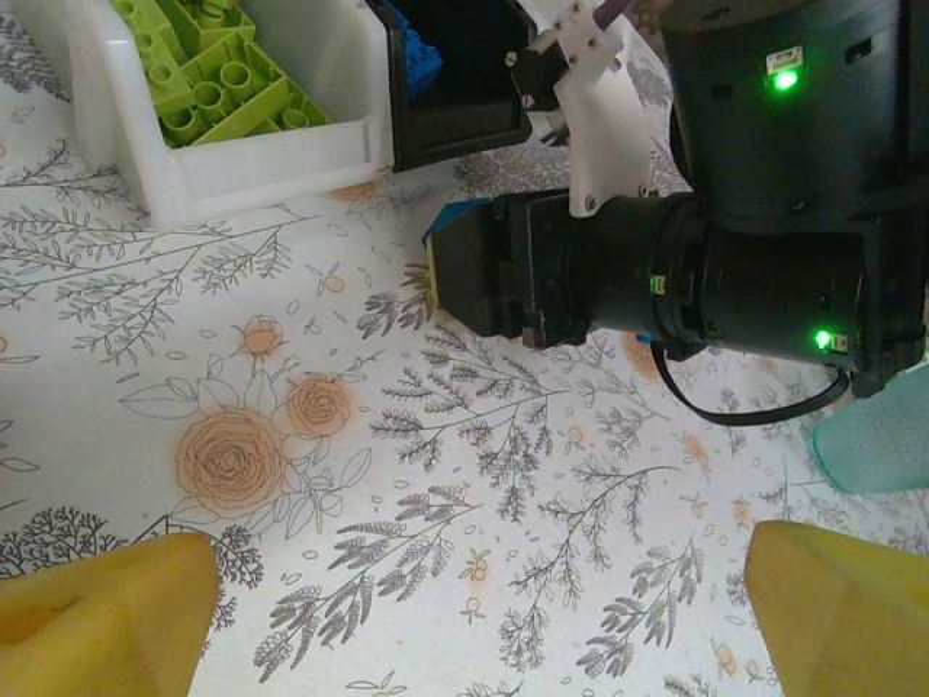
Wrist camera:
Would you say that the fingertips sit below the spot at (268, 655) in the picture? No.
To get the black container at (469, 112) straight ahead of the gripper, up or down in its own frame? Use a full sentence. In the end effector's frame, the vertical direction toward the black container at (469, 112) is up.
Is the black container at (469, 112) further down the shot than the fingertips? No.
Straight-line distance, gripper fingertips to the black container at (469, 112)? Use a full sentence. The Euclidean distance from the gripper fingertips to the black container at (469, 112) is 285 mm.
